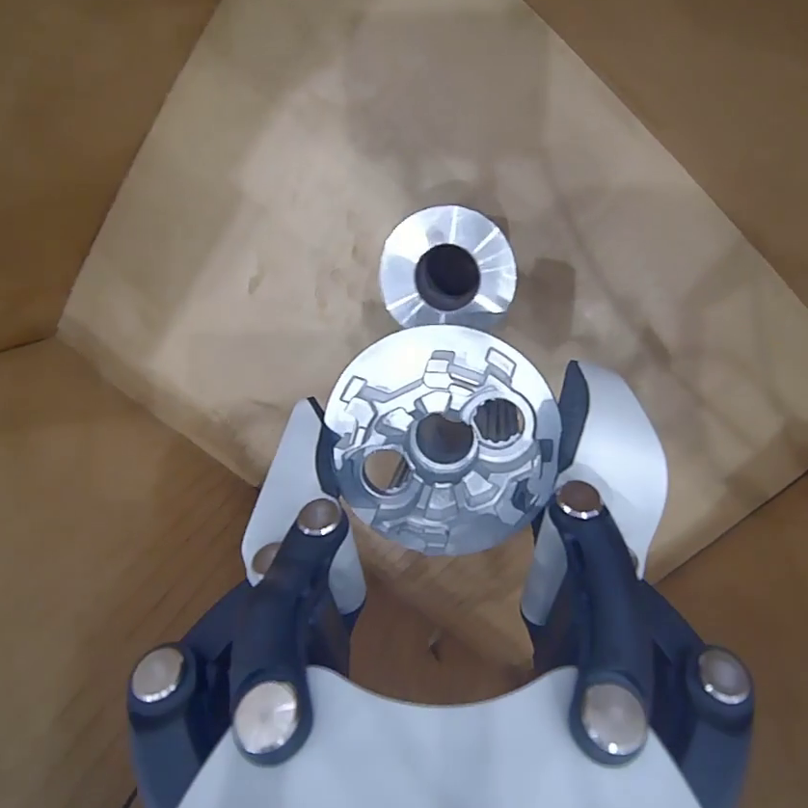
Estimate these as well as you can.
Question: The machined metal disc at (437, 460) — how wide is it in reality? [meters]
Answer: Around 0.05 m, I'd say.

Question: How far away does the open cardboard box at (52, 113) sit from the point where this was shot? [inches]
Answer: That's 5 in.

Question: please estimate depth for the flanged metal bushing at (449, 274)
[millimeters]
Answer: 139 mm or so.

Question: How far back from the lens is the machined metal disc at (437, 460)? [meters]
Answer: Roughly 0.11 m from the viewpoint.

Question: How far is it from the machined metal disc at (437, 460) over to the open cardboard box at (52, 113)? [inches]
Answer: About 6 in, straight-line.

